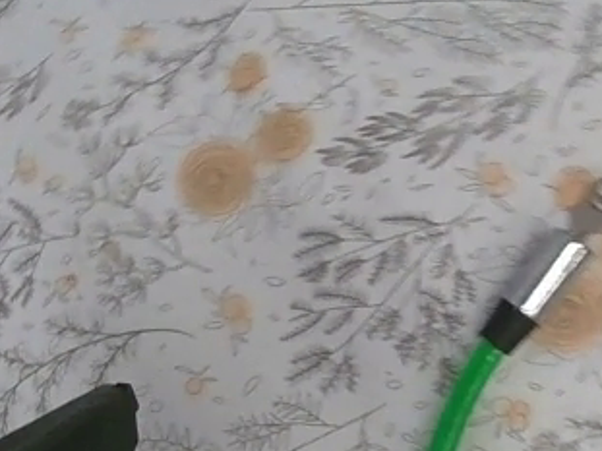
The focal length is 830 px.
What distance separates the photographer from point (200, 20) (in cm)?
44.8

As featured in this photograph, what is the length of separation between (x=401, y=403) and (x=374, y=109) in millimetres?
142

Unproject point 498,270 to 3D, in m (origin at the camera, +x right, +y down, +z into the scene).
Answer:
(0.091, 0.020, 0.375)

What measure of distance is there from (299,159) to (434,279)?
0.297ft

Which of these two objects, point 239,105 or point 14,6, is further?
point 14,6

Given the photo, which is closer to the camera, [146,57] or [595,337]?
[595,337]

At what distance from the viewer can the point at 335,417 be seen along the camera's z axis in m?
0.383

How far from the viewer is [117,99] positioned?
1.486 feet

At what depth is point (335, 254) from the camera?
0.400 metres

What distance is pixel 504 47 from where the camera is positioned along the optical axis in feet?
1.300

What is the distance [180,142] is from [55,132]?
0.239 feet

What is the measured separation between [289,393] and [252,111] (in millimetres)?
142

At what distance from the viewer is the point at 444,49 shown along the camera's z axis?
1.328ft

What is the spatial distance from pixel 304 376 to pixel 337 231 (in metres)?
0.071

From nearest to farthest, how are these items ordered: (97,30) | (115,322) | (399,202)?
(399,202) → (115,322) → (97,30)

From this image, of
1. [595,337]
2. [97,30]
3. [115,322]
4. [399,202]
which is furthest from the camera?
[97,30]

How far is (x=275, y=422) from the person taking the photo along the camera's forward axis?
1.284 feet

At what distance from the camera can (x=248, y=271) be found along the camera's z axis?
0.411 m

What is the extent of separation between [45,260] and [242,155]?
11.8 centimetres

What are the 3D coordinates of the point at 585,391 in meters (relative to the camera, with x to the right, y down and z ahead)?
(0.126, 0.073, 0.352)

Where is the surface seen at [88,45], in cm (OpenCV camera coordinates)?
(-11.1, -9.4, 46.5)

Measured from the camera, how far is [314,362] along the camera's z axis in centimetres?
39.2

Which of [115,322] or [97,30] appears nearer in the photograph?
[115,322]
